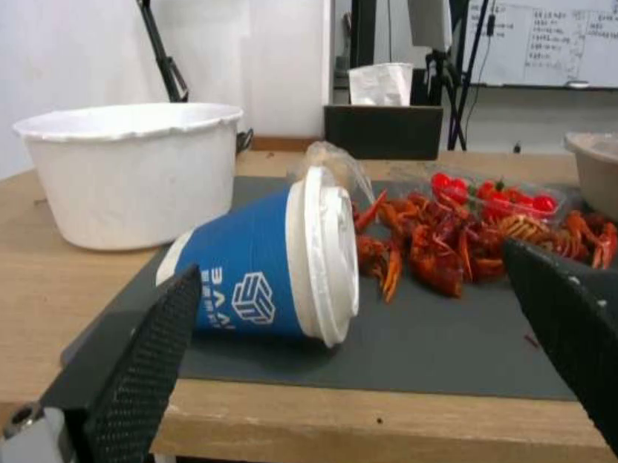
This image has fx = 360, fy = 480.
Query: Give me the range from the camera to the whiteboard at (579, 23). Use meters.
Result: 2.211 m
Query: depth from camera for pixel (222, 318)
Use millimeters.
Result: 224 mm
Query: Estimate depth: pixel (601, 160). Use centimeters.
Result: 40.8 cm
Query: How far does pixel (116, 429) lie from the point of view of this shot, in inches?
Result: 2.9 in
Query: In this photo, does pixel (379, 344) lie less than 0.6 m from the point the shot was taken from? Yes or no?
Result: yes
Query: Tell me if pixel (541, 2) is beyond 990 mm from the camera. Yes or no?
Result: yes
